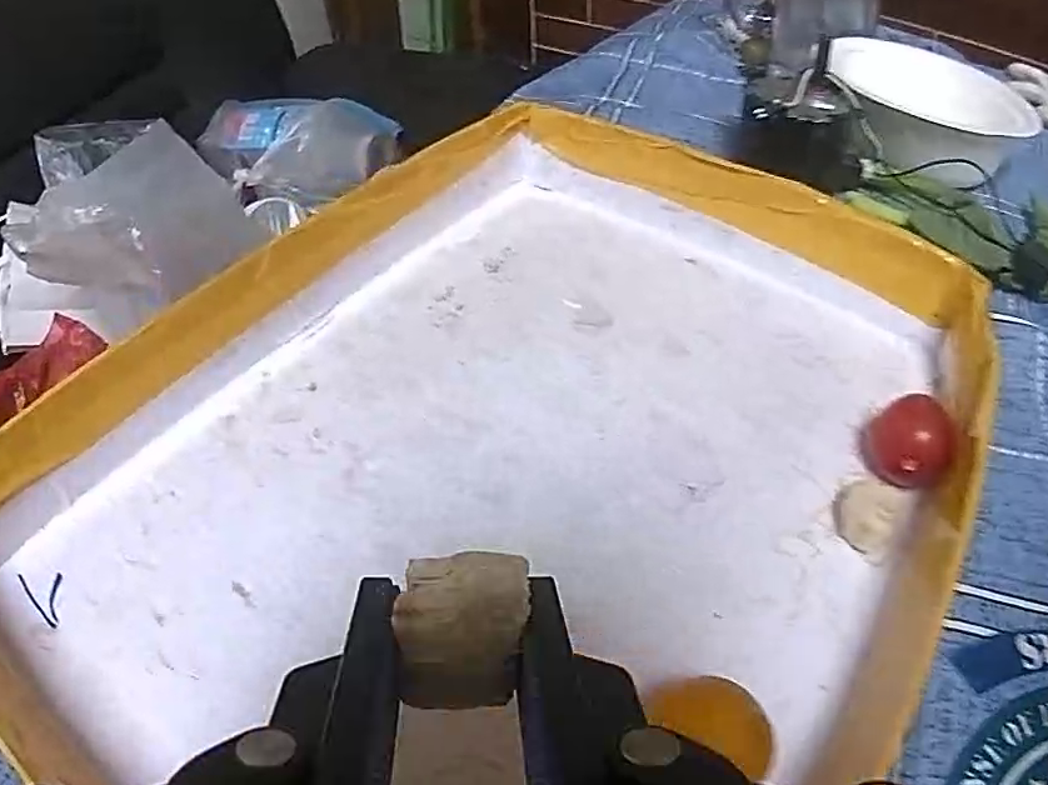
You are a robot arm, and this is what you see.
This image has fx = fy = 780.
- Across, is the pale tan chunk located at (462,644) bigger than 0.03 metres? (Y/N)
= N.
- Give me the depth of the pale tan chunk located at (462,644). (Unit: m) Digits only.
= 0.104
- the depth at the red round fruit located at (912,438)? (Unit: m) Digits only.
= 0.216
